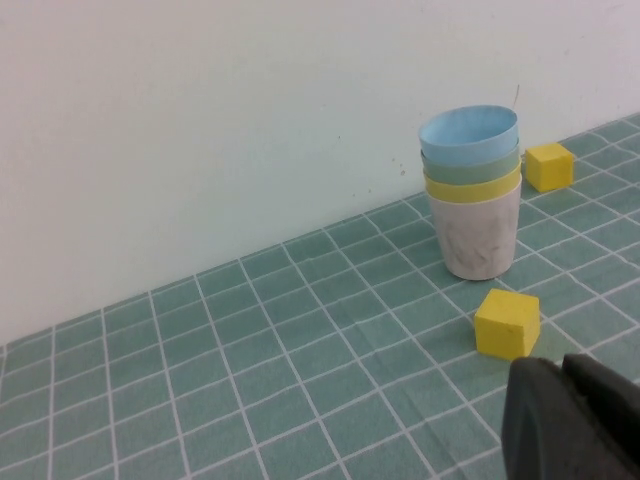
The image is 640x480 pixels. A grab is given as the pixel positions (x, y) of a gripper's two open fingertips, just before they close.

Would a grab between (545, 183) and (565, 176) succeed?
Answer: No

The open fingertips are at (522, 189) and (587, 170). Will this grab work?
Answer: Yes

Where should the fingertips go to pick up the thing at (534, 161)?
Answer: [[512, 187], [579, 160]]

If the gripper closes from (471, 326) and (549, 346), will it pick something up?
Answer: Yes

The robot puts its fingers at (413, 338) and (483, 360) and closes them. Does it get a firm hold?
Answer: No

